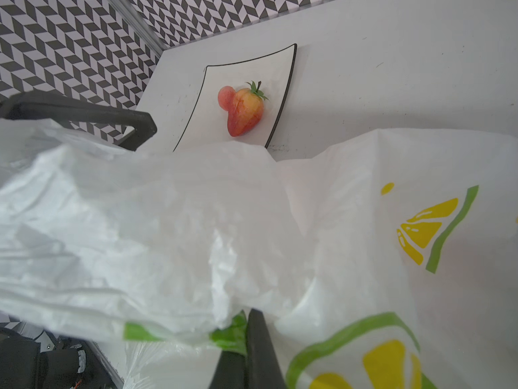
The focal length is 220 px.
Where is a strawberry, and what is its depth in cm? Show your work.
Pixel: (247, 105)
Edge pixels: (231, 103), (262, 115)
Apparent span = √((262 − 231)² + (115 − 103)²) = 33 px
Real span ≈ 5.5 cm
Depth = focal length × real span ÷ apparent span = 220 × 5.5 ÷ 33 = 36.7 cm
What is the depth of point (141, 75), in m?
0.736
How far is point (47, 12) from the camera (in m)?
0.536
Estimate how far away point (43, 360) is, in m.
0.369
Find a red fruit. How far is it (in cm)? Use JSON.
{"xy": [227, 92], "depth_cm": 41.1}
